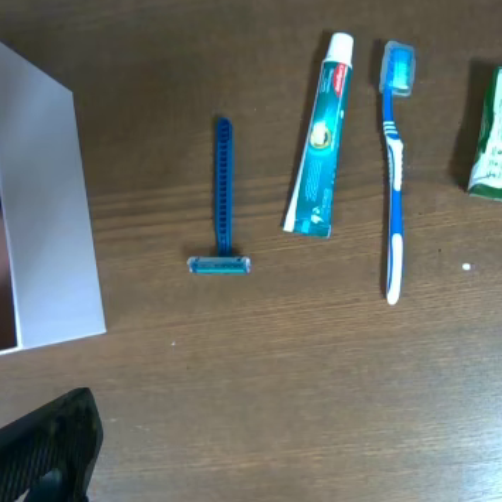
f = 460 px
The scene depth at the razor is 13.4 in.
With respect to the fingers, the razor is located on the left.
